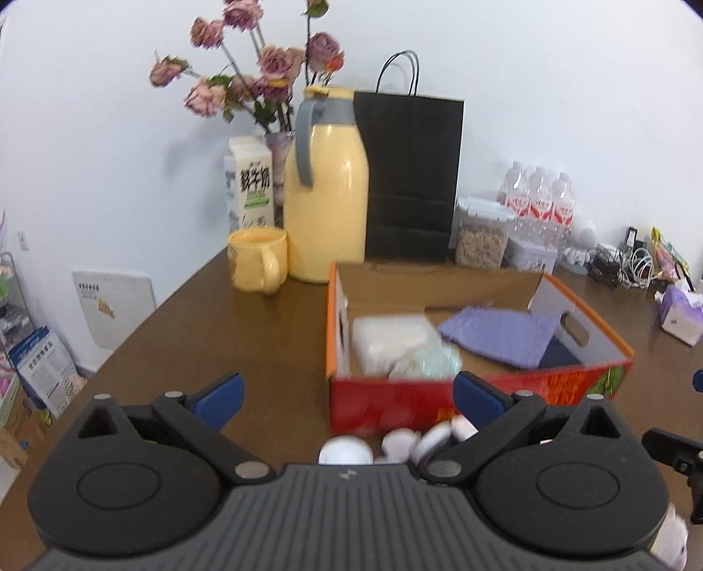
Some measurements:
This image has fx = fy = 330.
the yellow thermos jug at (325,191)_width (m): 0.131
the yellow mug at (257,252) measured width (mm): 93
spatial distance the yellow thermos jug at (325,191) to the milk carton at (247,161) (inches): 7.0
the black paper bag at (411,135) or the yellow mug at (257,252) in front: yellow mug
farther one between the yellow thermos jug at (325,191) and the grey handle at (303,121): yellow thermos jug
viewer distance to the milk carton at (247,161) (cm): 52.8
